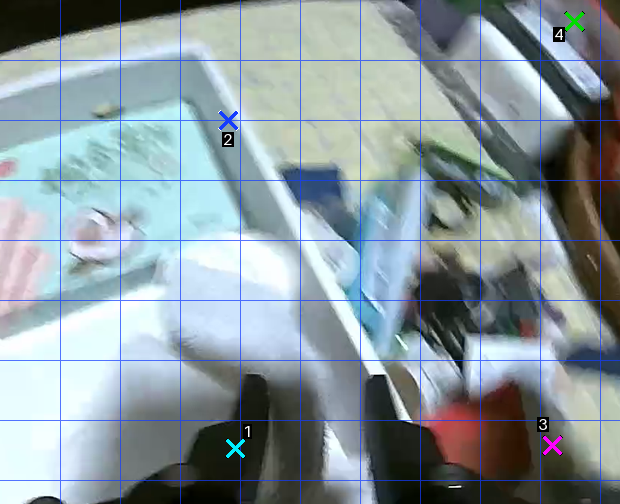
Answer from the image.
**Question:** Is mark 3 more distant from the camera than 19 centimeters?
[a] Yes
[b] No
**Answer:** [a] Yes

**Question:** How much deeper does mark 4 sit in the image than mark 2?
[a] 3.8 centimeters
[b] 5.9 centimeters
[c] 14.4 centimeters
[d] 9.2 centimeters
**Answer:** [c] 14.4 centimeters

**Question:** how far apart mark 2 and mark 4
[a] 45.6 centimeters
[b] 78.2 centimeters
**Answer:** [a] 45.6 centimeters

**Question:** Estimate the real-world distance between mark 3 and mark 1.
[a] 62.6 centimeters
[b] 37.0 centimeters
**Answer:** [b] 37.0 centimeters

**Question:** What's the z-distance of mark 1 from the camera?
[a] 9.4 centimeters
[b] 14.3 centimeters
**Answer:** [a] 9.4 centimeters

